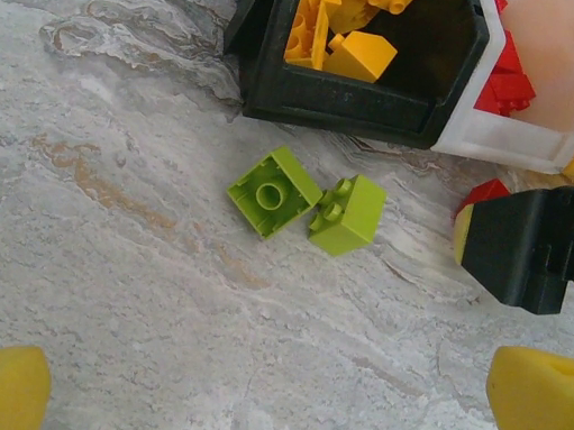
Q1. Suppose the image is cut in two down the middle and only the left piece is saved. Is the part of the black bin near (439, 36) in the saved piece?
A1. No

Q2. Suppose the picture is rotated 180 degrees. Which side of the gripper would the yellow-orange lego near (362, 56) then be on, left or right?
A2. Left

